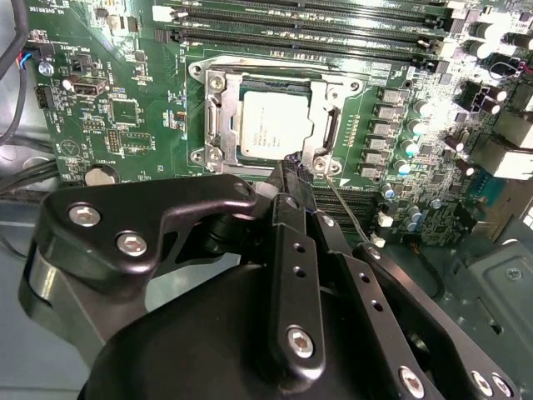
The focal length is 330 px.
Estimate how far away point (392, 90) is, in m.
0.193
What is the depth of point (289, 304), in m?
0.071
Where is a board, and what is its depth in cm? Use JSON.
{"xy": [124, 108], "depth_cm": 20.4}
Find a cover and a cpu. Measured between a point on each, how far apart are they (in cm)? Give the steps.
Cover: pixel (227, 117), depth ≈ 20.0 cm
Cpu: pixel (275, 124), depth ≈ 20.2 cm
Offset across the image ≈ 2.9 cm
Depth offset = 20.2 − 20.0 = 0.2 cm
Distance = √(offset across the image² + depth offset²) = √(2.9² + 0.2²) = 2.9 cm
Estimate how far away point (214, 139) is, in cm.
21.2
